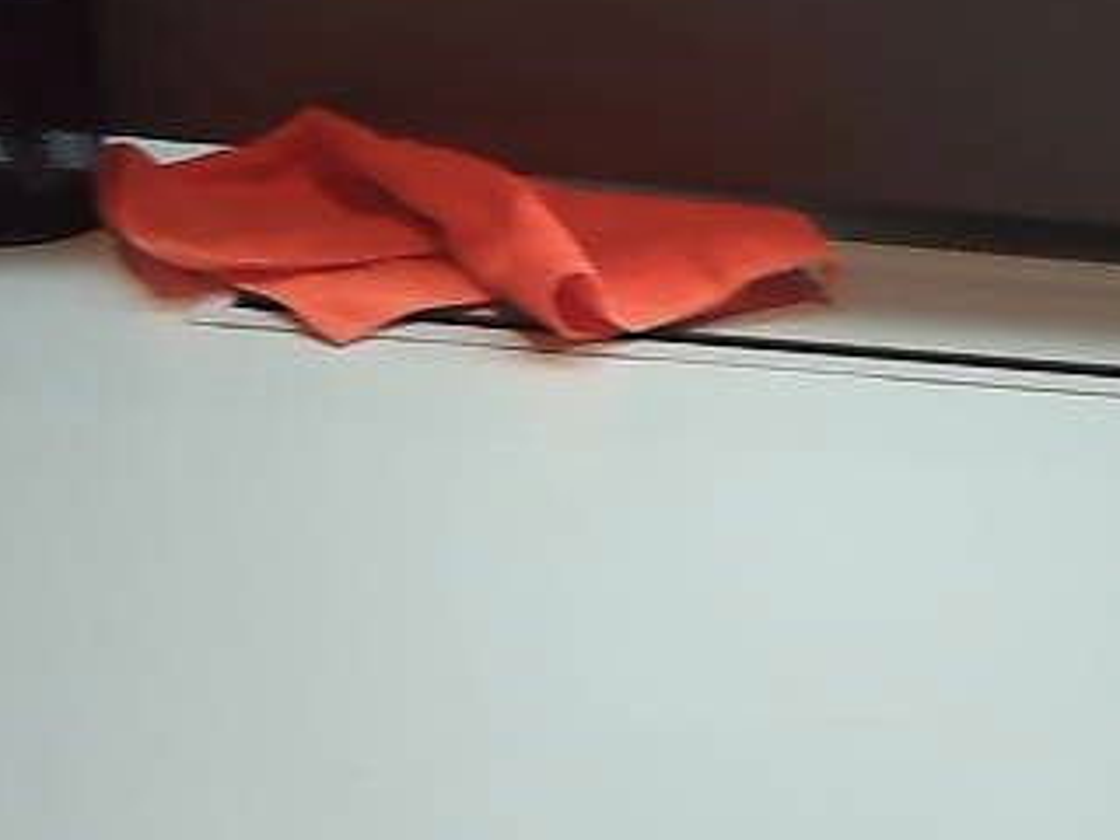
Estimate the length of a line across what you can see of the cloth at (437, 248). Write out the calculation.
Actual span ~ 25.8 cm
Endpoints: (103, 176), (715, 309)
Apparent span = sqrt((715 - 103)**2 + (309 - 176)**2) = 626 px
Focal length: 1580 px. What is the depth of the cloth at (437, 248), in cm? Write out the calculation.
Depth = focal length * actual span / apparent span = 1580 * 25.8 / 626 = 65.1 cm
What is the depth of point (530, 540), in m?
0.472
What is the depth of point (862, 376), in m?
0.605
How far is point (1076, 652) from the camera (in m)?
0.448
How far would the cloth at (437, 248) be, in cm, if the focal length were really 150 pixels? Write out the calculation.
Depth = focal length * actual span / apparent span = 150 * 25.8 / 626 = 6.2 cm
